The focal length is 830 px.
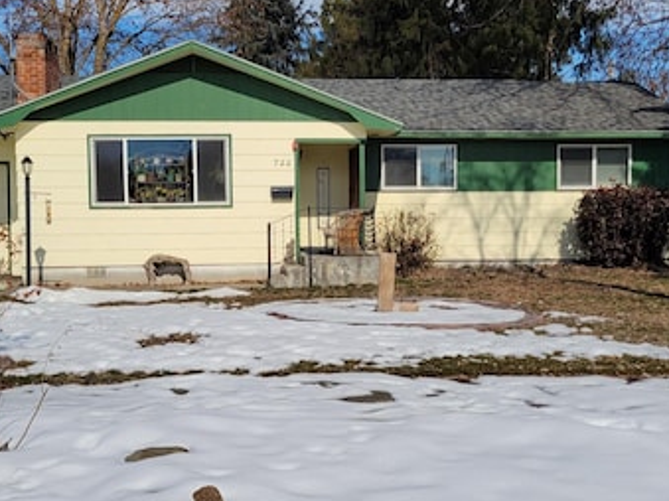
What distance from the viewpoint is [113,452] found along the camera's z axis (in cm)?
420

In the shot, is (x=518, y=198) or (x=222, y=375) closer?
(x=222, y=375)

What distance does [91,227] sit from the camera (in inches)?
583

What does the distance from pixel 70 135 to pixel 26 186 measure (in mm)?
1166

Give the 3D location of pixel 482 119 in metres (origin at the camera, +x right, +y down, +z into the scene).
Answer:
(3.09, -2.74, 17.45)

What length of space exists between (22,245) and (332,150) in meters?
6.22

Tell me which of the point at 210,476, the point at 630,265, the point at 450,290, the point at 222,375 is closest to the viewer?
the point at 210,476

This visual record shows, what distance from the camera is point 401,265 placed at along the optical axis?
15.7 m

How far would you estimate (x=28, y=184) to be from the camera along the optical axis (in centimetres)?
1454

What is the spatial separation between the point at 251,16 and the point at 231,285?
17.0 meters

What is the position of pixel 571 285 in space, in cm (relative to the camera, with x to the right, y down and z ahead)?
(399, 58, 1405)

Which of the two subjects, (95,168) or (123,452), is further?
(95,168)

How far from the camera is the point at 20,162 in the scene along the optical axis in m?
14.5

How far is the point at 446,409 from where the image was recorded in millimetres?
5252

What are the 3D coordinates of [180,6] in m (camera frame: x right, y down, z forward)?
(-5.19, -8.22, 28.22)

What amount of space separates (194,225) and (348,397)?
979 cm

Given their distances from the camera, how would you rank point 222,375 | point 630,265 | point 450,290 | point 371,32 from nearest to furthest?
point 222,375, point 450,290, point 630,265, point 371,32

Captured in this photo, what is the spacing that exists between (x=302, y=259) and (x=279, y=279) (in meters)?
0.93

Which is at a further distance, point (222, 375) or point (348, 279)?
point (348, 279)

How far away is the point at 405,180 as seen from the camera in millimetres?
17047

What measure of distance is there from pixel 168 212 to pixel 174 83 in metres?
2.28

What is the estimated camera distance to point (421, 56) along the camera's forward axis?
89.0 ft

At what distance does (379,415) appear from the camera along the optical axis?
16.6 feet
